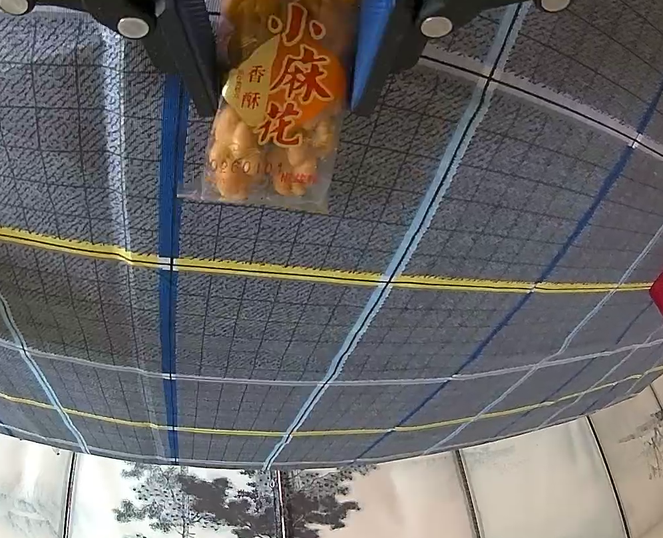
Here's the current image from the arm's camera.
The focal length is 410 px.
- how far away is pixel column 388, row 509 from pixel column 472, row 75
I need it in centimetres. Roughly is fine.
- 98 centimetres
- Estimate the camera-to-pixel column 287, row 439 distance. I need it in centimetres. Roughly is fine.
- 37 centimetres
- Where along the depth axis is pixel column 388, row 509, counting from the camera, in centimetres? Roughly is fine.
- 86 centimetres
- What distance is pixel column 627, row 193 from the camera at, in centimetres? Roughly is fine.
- 19 centimetres
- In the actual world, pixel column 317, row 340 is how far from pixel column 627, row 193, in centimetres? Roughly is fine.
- 20 centimetres
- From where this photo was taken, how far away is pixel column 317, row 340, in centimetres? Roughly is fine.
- 23 centimetres
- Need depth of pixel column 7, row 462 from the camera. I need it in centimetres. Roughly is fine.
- 68 centimetres
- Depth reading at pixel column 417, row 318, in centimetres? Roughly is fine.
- 23 centimetres
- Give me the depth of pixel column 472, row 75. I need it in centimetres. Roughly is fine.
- 13 centimetres
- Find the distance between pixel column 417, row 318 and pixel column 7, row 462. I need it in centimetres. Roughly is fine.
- 103 centimetres
